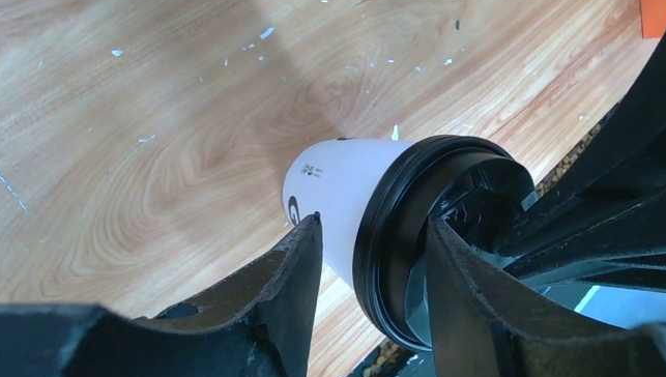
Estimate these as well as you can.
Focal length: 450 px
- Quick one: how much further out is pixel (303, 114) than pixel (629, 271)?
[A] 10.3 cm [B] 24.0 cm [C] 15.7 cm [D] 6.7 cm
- [A] 10.3 cm
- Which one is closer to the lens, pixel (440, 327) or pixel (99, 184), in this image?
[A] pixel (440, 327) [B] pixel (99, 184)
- [A] pixel (440, 327)
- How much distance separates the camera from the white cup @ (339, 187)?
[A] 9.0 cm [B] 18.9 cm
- [B] 18.9 cm
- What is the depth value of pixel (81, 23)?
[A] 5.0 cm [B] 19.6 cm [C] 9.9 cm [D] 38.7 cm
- [B] 19.6 cm
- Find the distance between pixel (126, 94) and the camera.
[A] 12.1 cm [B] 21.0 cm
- [B] 21.0 cm
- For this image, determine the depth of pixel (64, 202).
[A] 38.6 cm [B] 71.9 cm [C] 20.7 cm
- [C] 20.7 cm
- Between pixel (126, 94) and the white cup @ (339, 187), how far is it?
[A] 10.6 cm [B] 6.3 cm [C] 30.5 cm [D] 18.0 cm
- [A] 10.6 cm
